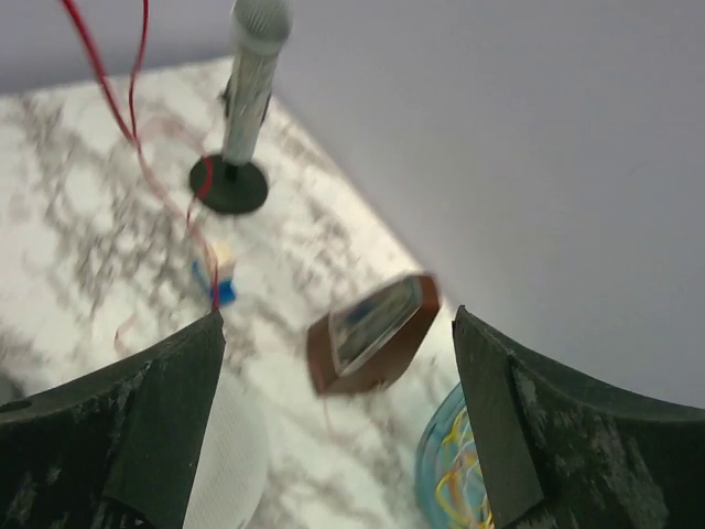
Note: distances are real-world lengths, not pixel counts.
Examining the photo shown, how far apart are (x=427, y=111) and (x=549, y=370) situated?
523mm

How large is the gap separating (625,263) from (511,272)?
0.140m

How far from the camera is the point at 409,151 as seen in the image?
0.615 meters

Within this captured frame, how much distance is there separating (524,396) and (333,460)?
0.458 m

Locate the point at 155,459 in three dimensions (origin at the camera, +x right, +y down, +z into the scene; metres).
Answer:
(-0.045, 0.044, 0.097)

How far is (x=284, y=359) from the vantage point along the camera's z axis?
540 mm

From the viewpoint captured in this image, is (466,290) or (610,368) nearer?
(610,368)

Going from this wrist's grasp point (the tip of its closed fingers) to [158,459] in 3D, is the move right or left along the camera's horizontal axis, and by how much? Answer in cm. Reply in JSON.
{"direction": "left", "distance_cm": 3.9}

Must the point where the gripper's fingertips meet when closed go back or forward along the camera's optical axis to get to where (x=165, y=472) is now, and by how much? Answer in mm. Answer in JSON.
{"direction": "back", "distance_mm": 47}

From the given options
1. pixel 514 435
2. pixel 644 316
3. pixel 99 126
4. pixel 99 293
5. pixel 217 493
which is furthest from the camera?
pixel 99 126

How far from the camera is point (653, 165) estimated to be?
0.398 metres

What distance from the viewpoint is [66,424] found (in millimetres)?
68

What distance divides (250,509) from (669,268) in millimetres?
463

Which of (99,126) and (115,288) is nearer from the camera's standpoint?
(115,288)

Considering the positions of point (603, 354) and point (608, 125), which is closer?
point (608, 125)

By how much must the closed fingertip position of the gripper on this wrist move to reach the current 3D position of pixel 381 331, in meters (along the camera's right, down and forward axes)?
(0.033, 0.045, 0.289)

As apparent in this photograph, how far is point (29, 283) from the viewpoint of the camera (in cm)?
48.7

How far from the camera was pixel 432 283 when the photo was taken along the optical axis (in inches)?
16.42

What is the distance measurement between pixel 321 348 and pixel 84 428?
1.477ft

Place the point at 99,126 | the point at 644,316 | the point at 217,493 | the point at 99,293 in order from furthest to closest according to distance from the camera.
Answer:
the point at 99,126 > the point at 99,293 > the point at 644,316 > the point at 217,493

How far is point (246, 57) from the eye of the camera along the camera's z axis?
380mm

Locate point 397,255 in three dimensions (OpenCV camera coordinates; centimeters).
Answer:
(6.6, -1.9, 68.8)

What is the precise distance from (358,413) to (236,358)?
165mm

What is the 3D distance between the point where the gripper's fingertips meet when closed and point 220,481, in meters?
0.324

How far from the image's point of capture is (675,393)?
0.470 m

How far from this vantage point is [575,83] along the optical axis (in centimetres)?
41.8

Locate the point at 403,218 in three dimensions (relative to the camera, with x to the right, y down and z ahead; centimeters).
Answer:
(7.6, -7.5, 68.0)
